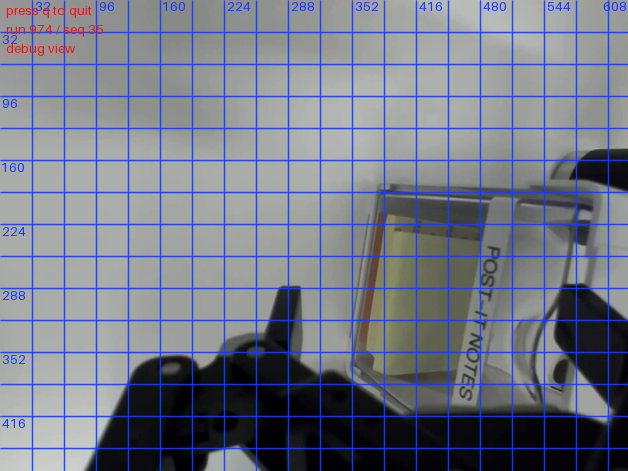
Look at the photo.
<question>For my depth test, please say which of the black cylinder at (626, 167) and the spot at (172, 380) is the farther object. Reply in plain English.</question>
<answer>Of the black cylinder at (626, 167) and the spot at (172, 380), the one farther from the camera is the black cylinder at (626, 167).</answer>
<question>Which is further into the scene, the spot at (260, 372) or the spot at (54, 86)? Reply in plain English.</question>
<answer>Of the spot at (260, 372) and the spot at (54, 86), the camera is farther from the spot at (54, 86).</answer>
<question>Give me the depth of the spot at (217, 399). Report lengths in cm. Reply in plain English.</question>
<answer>Seen from the camera, the spot at (217, 399) lies at a depth of 11.3 cm.</answer>
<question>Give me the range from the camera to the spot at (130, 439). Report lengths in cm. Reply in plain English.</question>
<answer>The range from the camera to the spot at (130, 439) is 8.9 cm.</answer>
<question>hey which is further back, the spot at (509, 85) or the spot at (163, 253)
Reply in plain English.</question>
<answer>Of the spot at (509, 85) and the spot at (163, 253), the camera is farther from the spot at (509, 85).</answer>
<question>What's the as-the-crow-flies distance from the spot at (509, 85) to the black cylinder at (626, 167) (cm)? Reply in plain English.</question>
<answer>The direct distance between the spot at (509, 85) and the black cylinder at (626, 167) works out to 9.2 cm.</answer>
